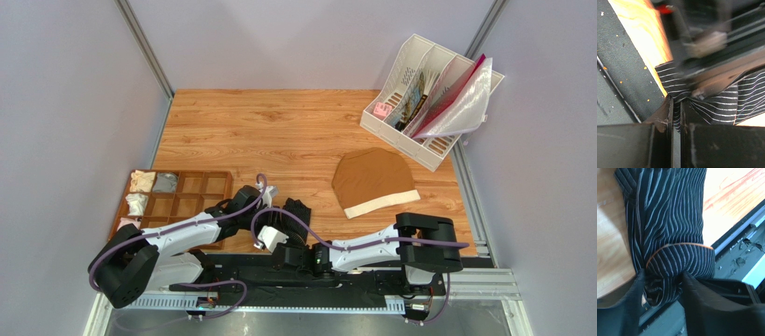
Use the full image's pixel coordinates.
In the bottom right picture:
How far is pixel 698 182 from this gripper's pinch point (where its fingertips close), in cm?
9.6

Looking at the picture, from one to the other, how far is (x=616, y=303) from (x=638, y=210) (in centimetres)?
7.6

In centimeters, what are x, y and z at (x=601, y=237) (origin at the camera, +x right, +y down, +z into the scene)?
(-6.3, -1.2, 11.5)

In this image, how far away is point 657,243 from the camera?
134 millimetres

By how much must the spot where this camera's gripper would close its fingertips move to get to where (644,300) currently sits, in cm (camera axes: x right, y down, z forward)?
(-2.6, 3.7, 2.7)

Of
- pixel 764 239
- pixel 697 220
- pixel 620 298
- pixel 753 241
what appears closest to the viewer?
pixel 620 298

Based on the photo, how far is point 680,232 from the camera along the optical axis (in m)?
0.146

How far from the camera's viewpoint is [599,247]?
116 mm

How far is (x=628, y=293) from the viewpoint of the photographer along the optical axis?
3.33 inches

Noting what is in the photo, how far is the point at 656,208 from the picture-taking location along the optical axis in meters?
0.123

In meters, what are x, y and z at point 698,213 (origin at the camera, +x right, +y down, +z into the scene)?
(0.018, -0.040, 0.161)

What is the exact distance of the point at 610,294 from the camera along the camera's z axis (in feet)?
0.269

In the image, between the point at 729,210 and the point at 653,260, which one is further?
the point at 729,210

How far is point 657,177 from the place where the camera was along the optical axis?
115 millimetres

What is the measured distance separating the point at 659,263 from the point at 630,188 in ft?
0.211

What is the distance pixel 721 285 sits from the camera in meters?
0.180

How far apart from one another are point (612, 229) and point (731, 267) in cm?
23.9

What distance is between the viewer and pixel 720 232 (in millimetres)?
238

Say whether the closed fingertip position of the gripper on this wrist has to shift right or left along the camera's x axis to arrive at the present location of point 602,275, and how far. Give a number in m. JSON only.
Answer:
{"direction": "left", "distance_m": 0.051}

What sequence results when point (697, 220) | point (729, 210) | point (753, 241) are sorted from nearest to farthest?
point (697, 220), point (729, 210), point (753, 241)

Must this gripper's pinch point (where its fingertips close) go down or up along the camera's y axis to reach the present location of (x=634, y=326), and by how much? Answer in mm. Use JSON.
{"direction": "down", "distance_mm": 23}

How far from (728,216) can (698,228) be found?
0.095 metres

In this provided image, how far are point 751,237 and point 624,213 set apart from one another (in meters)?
0.269

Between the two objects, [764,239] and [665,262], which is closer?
[665,262]

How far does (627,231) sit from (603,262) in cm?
3.4

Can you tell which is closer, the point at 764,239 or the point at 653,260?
the point at 653,260

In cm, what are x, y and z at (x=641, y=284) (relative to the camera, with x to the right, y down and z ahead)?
(-3.0, 2.4, 10.9)
